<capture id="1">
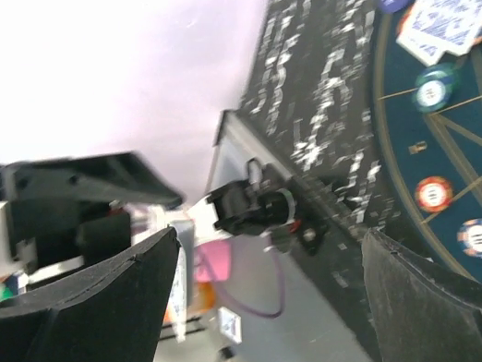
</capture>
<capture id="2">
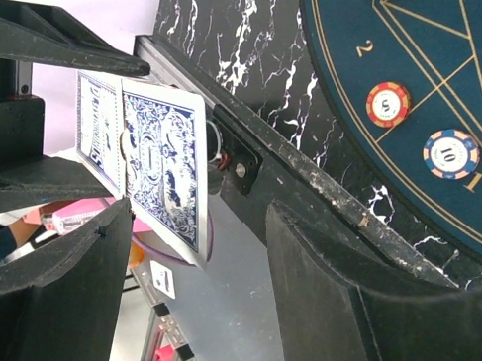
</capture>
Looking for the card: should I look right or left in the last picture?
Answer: left
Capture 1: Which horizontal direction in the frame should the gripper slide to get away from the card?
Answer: left
